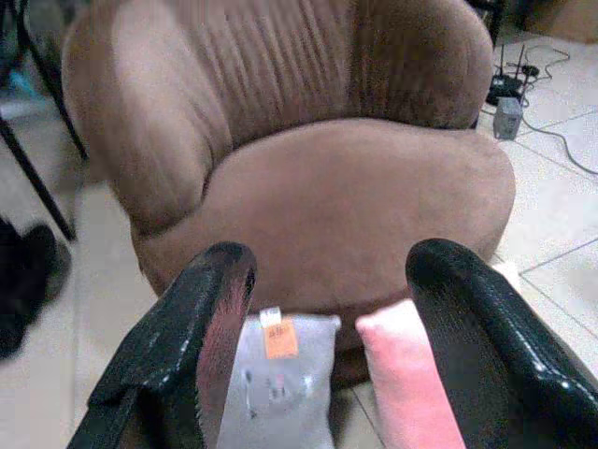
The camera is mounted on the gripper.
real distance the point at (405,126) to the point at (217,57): 463 millimeters
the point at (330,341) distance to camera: 543 millimeters
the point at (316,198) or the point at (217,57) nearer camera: The point at (316,198)
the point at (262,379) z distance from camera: 515 millimeters
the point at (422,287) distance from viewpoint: 98 millimeters
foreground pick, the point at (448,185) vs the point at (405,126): The point at (448,185)
